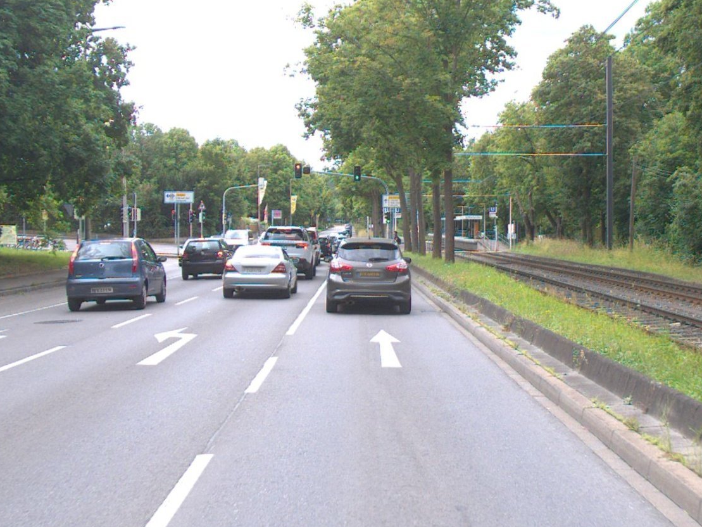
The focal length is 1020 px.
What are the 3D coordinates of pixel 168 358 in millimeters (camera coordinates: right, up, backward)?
(-2365, -1173, -13469)

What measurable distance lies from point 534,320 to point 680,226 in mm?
36529

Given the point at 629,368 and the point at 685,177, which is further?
the point at 685,177

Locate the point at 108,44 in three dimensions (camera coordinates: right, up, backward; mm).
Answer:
(-10687, 9230, -45530)

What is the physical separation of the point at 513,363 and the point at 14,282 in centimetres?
2706

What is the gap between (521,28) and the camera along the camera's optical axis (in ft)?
154

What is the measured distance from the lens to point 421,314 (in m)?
21.3

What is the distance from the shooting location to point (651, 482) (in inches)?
262

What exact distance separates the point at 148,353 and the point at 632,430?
798cm

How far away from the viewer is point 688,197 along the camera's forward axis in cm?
4794

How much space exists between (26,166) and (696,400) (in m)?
36.3

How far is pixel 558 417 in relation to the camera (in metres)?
8.99

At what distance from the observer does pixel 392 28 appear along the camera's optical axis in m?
45.1

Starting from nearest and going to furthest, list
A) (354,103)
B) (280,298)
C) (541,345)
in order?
1. (541,345)
2. (280,298)
3. (354,103)

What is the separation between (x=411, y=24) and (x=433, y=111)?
25.2ft

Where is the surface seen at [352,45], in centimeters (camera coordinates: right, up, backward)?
(10, 926, -4536)

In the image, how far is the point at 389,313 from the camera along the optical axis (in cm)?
2173

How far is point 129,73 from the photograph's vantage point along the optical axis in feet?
151

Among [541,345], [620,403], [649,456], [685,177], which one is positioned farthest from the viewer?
[685,177]

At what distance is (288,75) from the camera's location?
125 feet

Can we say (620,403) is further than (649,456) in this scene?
Yes

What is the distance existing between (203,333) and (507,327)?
496 centimetres

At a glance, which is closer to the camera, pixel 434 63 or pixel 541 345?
pixel 541 345
